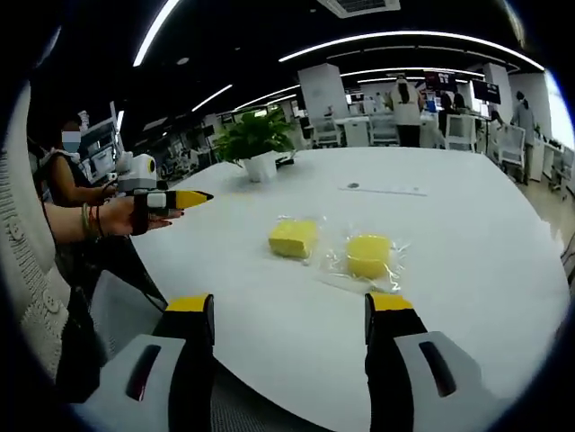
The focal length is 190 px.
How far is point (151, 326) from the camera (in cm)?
21.5
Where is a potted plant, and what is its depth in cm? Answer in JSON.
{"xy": [250, 141], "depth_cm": 73.4}
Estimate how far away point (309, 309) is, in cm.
26.9
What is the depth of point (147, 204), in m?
0.237
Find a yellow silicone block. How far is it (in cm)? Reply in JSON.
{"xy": [294, 238], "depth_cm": 37.6}
